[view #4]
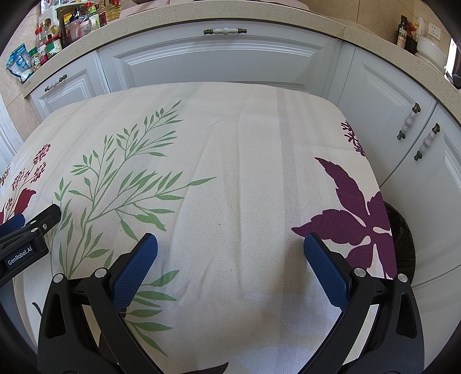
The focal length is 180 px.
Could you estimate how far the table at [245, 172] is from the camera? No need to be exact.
14 cm.

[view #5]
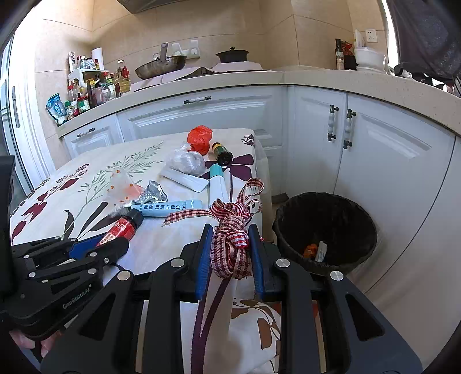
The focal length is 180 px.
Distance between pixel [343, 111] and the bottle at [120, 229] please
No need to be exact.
57 cm.

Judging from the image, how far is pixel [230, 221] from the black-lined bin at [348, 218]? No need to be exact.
46 cm.

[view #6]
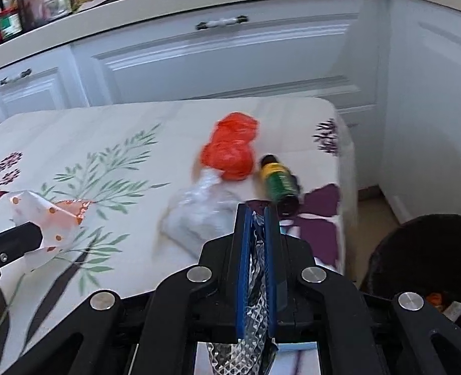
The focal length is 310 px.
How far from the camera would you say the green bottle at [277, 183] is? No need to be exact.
26 cm.

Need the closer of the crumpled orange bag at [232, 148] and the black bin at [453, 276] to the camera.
The crumpled orange bag.

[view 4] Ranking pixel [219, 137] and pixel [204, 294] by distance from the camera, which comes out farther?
Pixel [219, 137].

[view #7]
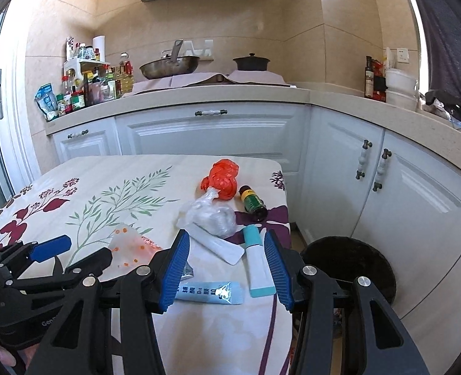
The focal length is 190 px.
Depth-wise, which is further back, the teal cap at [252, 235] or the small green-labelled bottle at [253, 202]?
The small green-labelled bottle.

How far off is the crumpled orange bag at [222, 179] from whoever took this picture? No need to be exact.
28 cm.

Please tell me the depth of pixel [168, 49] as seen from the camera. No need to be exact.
93 cm.

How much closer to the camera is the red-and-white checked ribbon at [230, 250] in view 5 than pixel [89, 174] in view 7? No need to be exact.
30 cm.

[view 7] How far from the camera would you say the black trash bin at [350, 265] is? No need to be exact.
43 cm.

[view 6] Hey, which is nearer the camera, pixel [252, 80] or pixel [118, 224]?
Pixel [118, 224].

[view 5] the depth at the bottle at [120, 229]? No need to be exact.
15 cm.

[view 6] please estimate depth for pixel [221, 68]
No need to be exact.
69 cm.

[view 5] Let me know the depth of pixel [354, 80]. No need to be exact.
30 cm.

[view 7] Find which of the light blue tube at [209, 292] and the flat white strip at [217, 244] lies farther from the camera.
The flat white strip.

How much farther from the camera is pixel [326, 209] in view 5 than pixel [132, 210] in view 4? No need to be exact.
35 cm.

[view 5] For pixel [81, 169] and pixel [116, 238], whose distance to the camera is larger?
Pixel [81, 169].

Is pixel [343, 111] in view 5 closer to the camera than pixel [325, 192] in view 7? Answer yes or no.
Yes.

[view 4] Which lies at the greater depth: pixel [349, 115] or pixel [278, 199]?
Pixel [349, 115].

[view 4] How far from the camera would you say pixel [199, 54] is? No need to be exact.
41 cm.

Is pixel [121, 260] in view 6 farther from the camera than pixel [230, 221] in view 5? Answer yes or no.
Yes.

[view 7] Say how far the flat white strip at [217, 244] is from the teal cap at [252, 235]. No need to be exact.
4 cm.

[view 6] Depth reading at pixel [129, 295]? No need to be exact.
22 cm.

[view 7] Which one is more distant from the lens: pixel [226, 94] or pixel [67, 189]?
Pixel [226, 94].

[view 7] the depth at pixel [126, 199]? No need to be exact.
30 cm.

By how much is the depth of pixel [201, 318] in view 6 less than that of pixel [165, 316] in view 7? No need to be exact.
6 cm.

